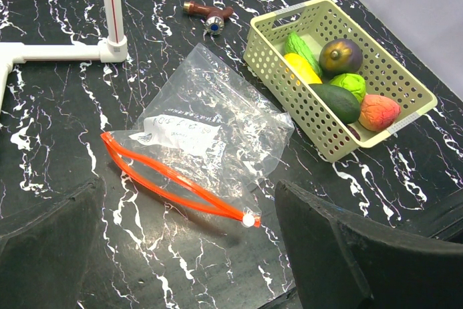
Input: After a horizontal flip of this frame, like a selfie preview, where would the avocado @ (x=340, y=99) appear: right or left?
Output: left
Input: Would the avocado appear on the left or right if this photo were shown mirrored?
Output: left
